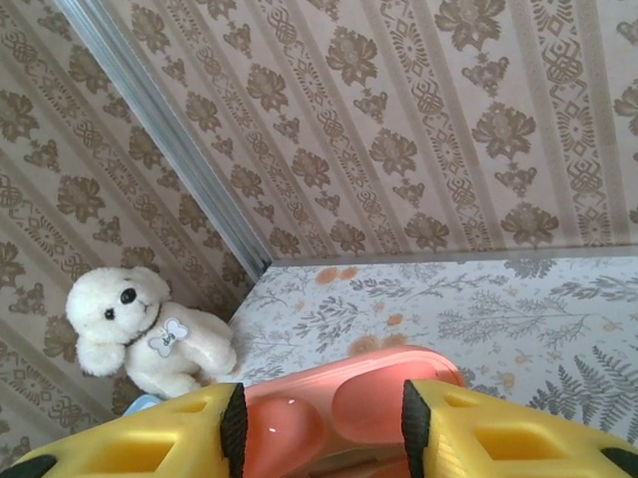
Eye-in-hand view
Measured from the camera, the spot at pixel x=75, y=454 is 64 mm away.
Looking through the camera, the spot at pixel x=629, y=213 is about 498 mm away.
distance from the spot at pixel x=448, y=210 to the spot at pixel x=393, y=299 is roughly 143 mm
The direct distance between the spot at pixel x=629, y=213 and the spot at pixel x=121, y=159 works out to 688 mm.
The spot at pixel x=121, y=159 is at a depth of 689 mm.
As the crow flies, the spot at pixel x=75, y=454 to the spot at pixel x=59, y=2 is 748 mm.
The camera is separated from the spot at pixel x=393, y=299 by 609 mm.
